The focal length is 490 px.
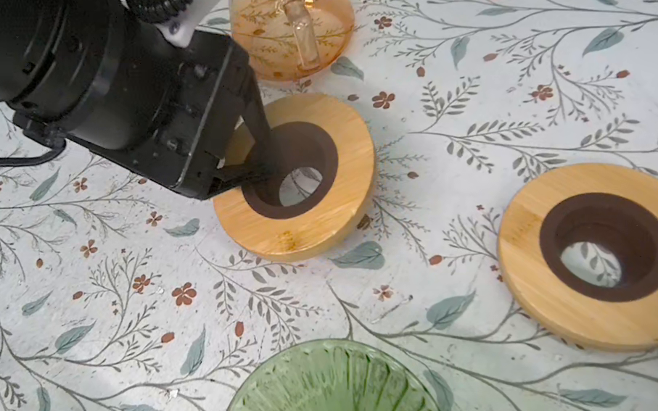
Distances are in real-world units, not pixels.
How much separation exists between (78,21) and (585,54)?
0.342m

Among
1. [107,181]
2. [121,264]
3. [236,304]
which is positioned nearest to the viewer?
[236,304]

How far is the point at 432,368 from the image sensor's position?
279 mm

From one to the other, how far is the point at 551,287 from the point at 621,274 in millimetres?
53

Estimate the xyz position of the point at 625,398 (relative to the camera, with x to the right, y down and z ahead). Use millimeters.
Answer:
(145, 91, 262)

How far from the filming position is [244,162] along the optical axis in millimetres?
280

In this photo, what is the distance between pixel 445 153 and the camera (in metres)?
0.351

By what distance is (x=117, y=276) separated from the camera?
33.7cm

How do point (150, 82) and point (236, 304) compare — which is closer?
point (150, 82)

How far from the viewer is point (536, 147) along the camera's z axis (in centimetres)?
34.4

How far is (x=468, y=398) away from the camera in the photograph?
0.270 metres

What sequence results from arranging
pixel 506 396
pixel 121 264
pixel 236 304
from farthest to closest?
pixel 121 264, pixel 236 304, pixel 506 396

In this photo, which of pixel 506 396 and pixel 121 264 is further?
pixel 121 264

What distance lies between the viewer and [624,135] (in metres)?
0.339

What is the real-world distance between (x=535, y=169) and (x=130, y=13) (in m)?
0.260

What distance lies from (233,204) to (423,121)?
159 mm

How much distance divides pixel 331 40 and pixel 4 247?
303 mm

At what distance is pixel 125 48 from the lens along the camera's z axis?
0.185m

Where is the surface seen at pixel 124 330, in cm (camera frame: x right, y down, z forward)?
(-14.1, 8.0, 31.4)

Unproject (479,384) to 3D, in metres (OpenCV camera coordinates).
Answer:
(0.078, 0.091, 0.272)

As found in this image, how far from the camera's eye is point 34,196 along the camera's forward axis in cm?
38.7

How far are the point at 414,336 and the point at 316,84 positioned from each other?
0.685 feet

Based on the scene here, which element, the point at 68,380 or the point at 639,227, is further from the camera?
the point at 68,380
